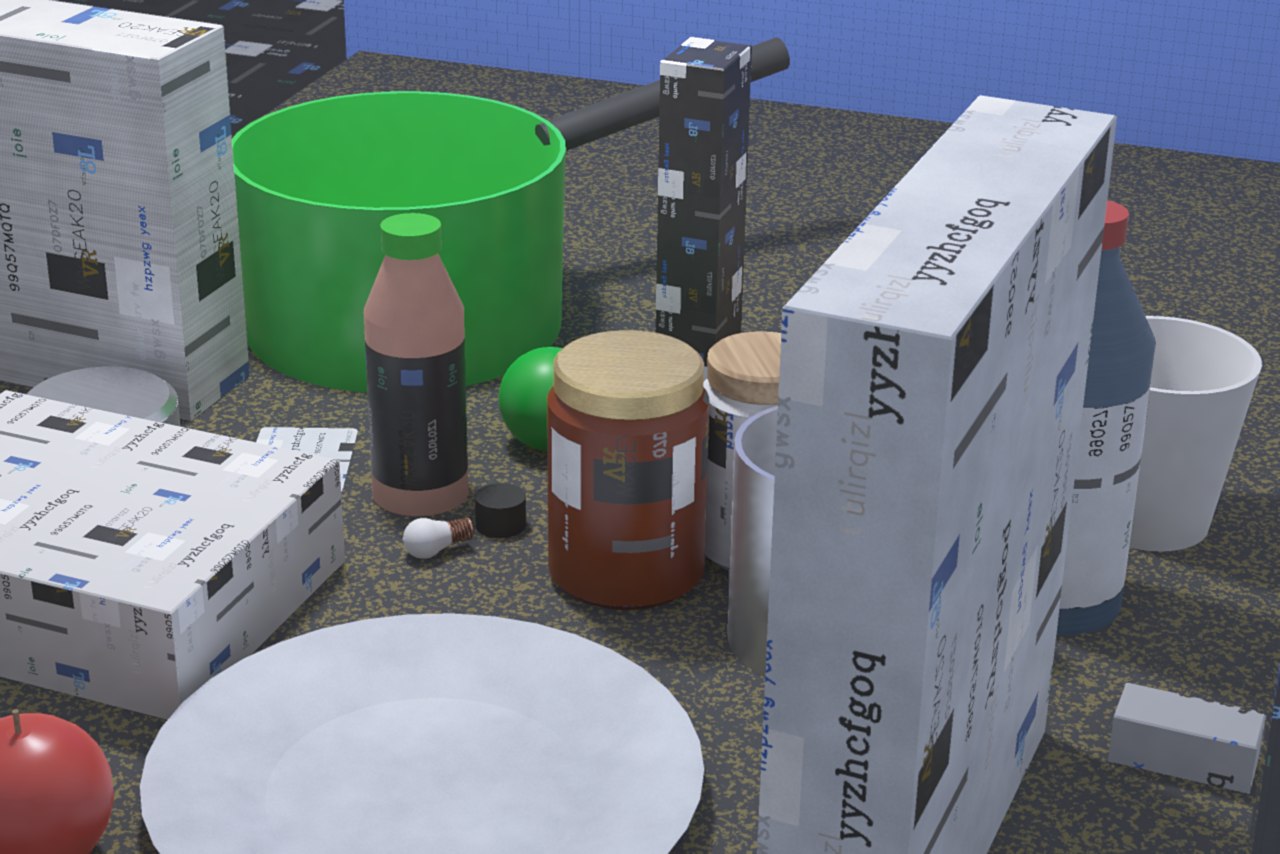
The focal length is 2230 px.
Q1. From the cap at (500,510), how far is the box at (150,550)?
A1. Measured point to point, the cap at (500,510) and the box at (150,550) are 19.5 cm apart.

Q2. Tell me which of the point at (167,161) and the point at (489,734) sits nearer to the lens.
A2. Of the point at (489,734) and the point at (167,161), the one nearer the lens is the point at (489,734).

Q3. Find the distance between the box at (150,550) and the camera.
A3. From the viewpoint of this photo, the box at (150,550) is 101.2 cm away.

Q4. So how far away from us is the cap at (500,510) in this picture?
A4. The cap at (500,510) lies at roughly 113.5 cm from the camera.

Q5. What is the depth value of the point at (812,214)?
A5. The depth of the point at (812,214) is 154.1 cm.

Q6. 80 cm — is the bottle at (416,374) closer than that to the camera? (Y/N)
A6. N

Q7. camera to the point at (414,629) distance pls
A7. The point at (414,629) is at a depth of 103.6 cm.

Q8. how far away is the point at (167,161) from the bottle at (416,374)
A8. The direct distance between the bottle at (416,374) and the point at (167,161) works out to 18.8 cm.

